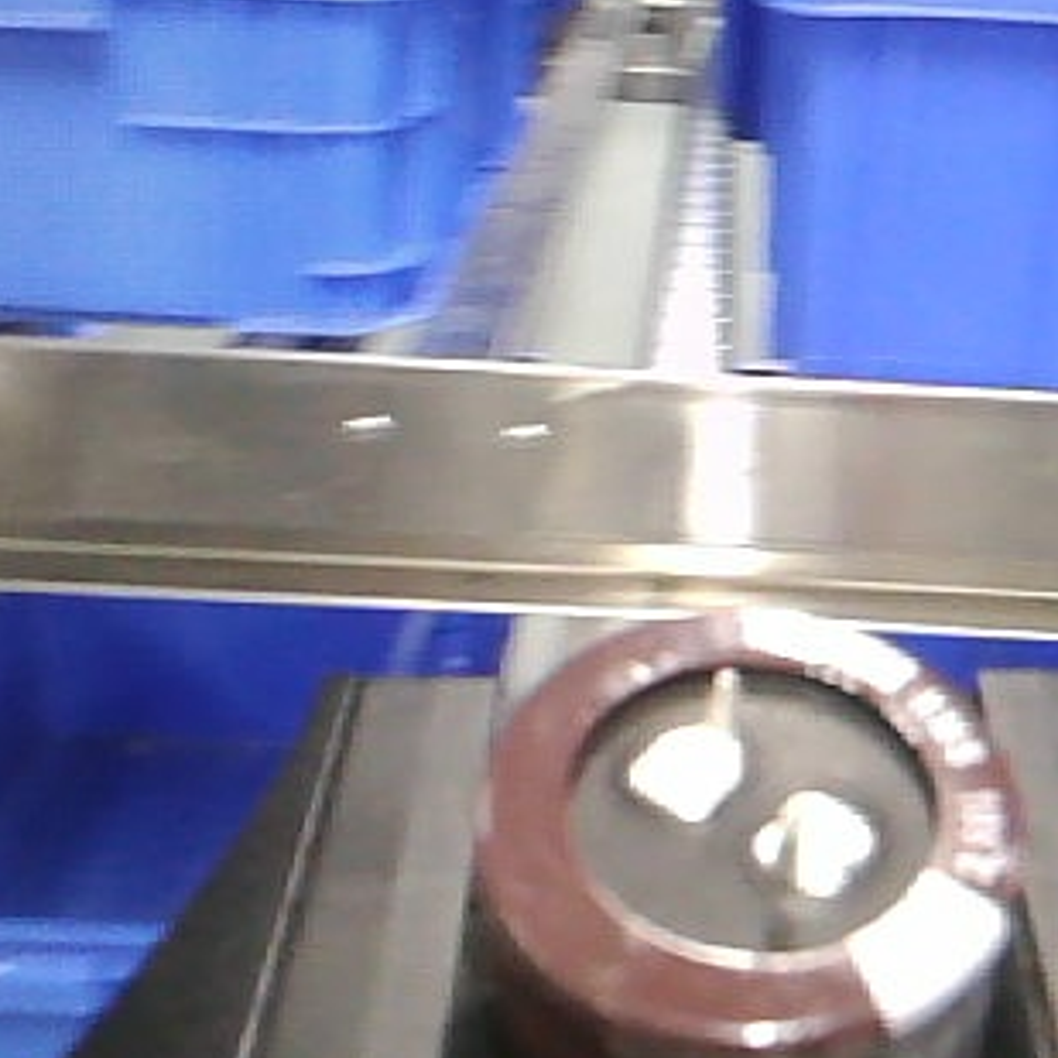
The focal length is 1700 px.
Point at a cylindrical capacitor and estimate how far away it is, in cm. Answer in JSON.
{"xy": [751, 823], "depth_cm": 9.2}
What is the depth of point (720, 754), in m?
0.096
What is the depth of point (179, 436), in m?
0.578
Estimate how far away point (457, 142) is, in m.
0.807
